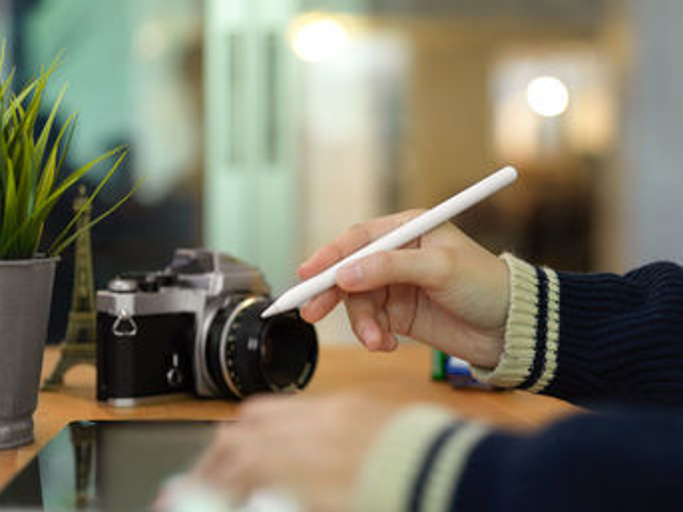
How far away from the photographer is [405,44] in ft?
23.5

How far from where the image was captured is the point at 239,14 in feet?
8.94

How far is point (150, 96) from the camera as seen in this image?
2643mm

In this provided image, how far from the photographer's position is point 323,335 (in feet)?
10.4

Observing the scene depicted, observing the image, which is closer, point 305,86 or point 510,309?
point 510,309

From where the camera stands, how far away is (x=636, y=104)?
3.31 meters

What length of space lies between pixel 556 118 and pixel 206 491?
781 cm

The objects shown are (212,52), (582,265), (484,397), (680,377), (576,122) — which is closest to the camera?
(680,377)

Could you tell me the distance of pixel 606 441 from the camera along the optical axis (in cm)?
46

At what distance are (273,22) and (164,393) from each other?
1.85 metres

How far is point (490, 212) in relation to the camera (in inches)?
258

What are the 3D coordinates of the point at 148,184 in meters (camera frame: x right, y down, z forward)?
(-0.41, -0.15, 2.58)

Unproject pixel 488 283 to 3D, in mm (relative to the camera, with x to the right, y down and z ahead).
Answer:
(104, 20, 853)

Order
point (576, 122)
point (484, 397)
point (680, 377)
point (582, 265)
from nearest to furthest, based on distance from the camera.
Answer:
point (680, 377) → point (484, 397) → point (582, 265) → point (576, 122)

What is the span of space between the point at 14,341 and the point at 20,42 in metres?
1.84

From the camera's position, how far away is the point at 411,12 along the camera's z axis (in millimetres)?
3323

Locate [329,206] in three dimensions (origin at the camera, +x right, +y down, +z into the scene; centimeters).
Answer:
(-3, -15, 355)

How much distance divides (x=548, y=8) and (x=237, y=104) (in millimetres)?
1634

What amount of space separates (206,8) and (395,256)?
6.52 ft

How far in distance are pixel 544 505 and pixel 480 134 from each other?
7.39 metres

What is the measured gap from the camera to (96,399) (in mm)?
1003

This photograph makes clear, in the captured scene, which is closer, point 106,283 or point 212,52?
point 106,283

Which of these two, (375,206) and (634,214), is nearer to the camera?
(634,214)
